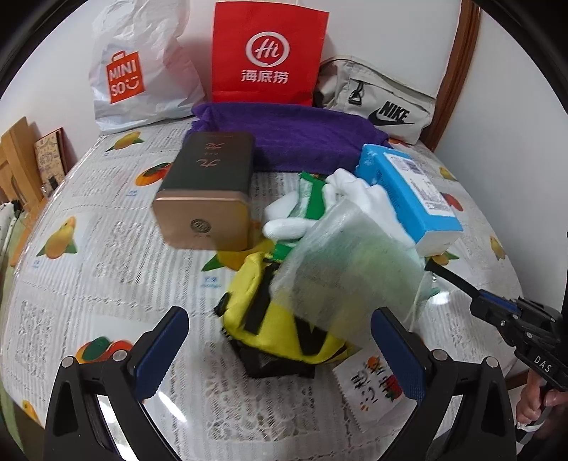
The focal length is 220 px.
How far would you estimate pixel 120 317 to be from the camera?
0.139 metres

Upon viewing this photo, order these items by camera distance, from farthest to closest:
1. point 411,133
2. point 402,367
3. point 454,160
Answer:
point 454,160, point 411,133, point 402,367

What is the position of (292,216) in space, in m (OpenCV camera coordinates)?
(0.011, -0.026, 0.187)

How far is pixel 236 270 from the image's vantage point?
188 millimetres

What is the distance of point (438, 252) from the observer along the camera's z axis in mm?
230

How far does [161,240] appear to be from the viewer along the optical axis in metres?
0.194

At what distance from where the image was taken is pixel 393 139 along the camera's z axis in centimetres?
47.7

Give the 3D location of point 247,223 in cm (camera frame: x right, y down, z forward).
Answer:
(-2.7, -1.8, 17.3)

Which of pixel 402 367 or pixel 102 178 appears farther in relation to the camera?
pixel 102 178

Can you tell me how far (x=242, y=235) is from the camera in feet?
0.604

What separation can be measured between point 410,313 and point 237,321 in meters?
0.129

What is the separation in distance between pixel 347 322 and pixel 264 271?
0.227 ft

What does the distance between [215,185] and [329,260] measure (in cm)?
10.0

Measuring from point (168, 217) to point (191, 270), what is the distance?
5.0cm

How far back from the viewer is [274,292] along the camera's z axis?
0.142 m

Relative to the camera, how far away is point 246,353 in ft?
0.446

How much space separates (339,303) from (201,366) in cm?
10.8

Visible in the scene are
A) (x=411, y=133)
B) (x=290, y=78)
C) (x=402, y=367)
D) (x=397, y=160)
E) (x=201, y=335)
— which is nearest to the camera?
(x=402, y=367)

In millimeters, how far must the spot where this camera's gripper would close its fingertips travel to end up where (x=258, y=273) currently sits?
30

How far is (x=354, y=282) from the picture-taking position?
0.458 ft

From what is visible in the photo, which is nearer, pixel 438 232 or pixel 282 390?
pixel 282 390

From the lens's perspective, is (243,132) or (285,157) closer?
(243,132)

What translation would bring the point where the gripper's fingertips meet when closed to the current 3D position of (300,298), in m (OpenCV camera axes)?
(0.014, -0.001, 0.009)

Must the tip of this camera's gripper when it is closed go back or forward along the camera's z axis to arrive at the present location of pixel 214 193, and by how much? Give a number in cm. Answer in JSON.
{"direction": "forward", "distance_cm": 2.3}

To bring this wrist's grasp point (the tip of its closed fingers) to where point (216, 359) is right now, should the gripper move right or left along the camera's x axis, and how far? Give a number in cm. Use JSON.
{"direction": "left", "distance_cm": 4.6}

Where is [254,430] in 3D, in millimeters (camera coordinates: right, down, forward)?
(-18, 126, 109)

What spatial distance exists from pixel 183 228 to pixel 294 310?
0.112 m
